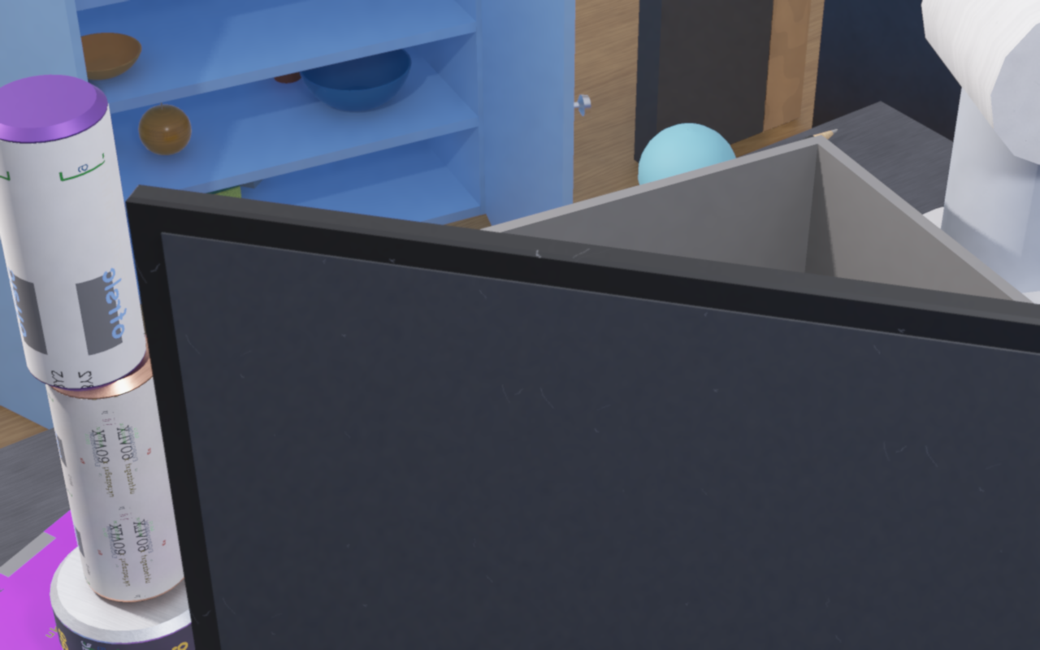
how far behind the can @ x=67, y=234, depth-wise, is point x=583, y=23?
269.9 cm
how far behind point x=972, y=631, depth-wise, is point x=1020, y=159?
62.1 cm
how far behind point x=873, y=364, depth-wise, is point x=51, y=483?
62.9 cm
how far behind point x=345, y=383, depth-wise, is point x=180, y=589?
42.4 cm
